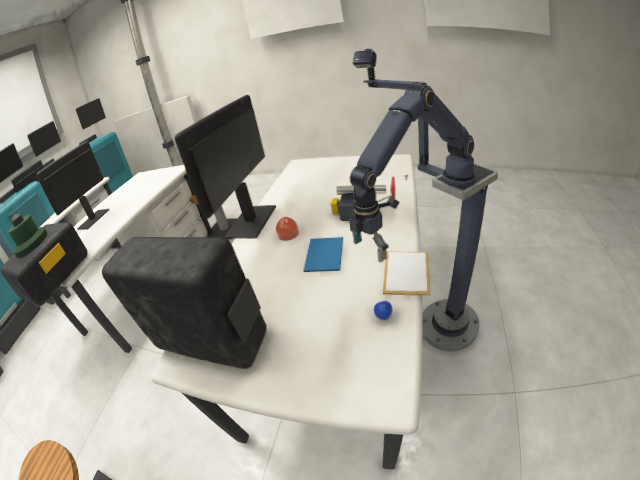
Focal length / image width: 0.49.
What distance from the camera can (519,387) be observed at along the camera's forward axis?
4.149 ft

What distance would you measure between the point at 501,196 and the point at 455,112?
1.031 meters

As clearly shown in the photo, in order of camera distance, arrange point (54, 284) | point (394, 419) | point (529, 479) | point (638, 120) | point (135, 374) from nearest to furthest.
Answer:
point (394, 419)
point (529, 479)
point (54, 284)
point (135, 374)
point (638, 120)

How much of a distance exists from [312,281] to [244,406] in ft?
1.668

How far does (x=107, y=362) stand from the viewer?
5.876ft

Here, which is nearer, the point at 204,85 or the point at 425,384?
the point at 425,384

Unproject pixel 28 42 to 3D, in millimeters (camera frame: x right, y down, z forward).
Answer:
(-4163, -2821, 2350)

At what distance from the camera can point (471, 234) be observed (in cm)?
124.6

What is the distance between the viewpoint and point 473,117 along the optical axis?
291.3cm

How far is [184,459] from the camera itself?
4.035 feet

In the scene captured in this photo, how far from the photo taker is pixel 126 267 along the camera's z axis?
2.313 feet

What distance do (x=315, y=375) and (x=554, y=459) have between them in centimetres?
129.6

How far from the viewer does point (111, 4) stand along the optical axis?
106.01 inches

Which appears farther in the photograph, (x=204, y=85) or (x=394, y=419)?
(x=204, y=85)

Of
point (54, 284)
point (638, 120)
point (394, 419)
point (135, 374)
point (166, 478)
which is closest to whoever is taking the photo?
point (394, 419)

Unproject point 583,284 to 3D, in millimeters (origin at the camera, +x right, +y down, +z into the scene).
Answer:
(1893, 320, 1651)

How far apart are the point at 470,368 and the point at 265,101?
3322 millimetres

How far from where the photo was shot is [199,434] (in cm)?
135.3

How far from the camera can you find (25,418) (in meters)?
1.330

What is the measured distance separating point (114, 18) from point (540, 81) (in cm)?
537.1

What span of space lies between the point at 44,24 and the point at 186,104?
119.75 inches

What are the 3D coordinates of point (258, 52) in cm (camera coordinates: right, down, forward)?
(-68.5, -208.8, 298.1)

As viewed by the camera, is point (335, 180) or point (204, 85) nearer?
point (335, 180)
